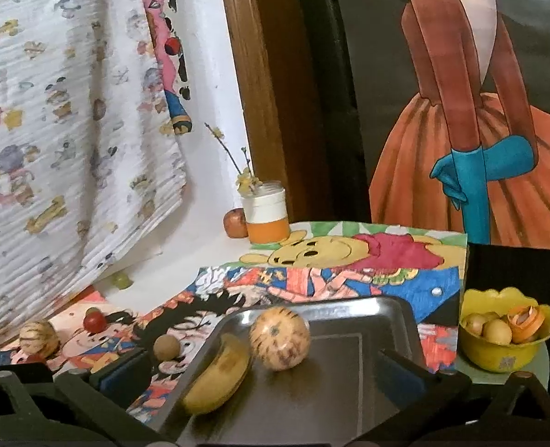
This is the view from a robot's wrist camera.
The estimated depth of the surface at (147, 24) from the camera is 52.3 centimetres.
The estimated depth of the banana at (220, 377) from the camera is 24.7 centimetres.
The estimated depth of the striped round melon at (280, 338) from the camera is 26.7 centimetres.
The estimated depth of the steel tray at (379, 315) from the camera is 32.8 centimetres.
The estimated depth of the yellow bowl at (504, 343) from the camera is 48.3 centimetres.
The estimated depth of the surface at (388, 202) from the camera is 81.0 centimetres.
